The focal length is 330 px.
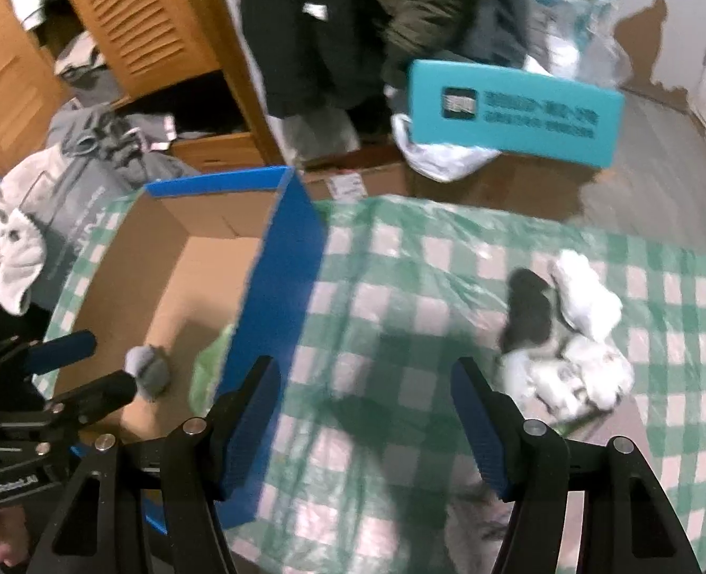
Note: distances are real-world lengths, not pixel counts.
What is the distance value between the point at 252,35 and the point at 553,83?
50.0 centimetres

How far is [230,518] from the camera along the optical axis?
0.197 m

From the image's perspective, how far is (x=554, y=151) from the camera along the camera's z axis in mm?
408

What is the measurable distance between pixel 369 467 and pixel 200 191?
323 mm

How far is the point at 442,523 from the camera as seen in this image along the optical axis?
0.213 m

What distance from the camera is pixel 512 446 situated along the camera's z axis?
0.221 ft

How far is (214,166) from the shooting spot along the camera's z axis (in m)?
0.907

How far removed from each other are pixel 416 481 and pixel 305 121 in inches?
29.41

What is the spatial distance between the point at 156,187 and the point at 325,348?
27.7cm

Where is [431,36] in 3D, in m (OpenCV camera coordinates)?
(0.104, -0.347, 0.346)

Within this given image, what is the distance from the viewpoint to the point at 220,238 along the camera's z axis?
40.6 centimetres

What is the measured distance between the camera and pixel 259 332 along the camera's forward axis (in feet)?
0.773

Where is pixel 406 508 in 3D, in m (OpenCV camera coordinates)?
(0.042, 0.185, 0.225)

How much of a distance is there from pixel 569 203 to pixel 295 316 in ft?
1.888

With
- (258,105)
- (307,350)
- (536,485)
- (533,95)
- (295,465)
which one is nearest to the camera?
(536,485)

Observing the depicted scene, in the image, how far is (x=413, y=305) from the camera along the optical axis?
0.304 meters

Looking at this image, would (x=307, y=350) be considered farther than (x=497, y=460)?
Yes

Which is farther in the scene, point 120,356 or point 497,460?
point 120,356

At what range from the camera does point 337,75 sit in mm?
479

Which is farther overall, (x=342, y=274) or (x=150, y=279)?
(x=150, y=279)

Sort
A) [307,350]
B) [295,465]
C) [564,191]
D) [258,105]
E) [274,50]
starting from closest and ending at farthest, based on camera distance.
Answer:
[295,465] < [307,350] < [274,50] < [564,191] < [258,105]

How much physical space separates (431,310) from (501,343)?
7.5 cm

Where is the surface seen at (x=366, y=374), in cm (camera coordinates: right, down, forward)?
(1.1, 7.6, 27.9)
